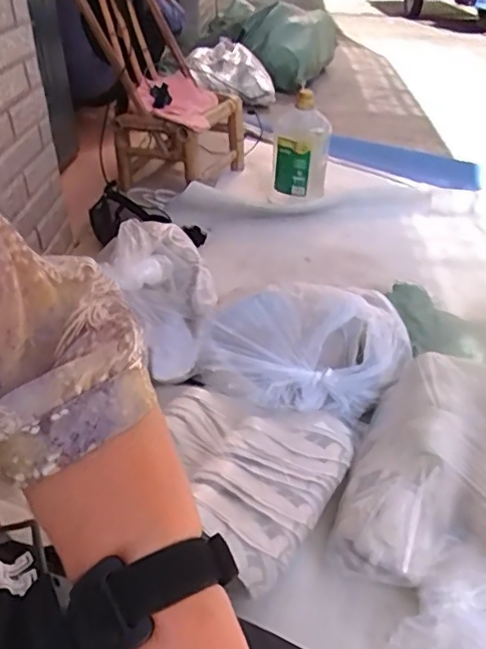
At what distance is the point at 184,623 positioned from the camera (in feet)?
0.75

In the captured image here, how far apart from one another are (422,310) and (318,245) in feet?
1.32

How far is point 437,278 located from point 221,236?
0.59 m

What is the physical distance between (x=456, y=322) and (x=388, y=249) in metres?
0.42

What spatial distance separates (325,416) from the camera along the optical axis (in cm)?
89.3

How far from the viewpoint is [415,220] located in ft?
5.67

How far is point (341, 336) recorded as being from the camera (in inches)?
35.04

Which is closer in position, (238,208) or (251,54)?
(238,208)

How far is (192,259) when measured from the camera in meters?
0.98

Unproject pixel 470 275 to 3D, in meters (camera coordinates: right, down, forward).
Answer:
(0.589, -0.126, 1.466)

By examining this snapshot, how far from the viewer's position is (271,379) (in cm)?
91.1

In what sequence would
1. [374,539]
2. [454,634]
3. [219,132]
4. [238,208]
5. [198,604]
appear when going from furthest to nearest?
1. [219,132]
2. [238,208]
3. [374,539]
4. [454,634]
5. [198,604]

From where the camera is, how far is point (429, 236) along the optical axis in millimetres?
1675

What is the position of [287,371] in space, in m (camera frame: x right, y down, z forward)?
(0.071, 0.075, 0.906)

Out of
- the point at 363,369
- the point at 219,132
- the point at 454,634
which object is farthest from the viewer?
the point at 219,132

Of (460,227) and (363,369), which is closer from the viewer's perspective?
(363,369)

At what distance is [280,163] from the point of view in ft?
5.62

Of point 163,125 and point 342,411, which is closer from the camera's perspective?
point 342,411

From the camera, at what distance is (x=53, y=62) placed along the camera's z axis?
1.87 m

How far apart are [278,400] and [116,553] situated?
0.70 metres

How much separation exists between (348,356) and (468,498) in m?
0.28

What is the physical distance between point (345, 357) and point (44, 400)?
0.71 meters

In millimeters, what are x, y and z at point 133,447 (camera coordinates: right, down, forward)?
(-49, 55, 255)
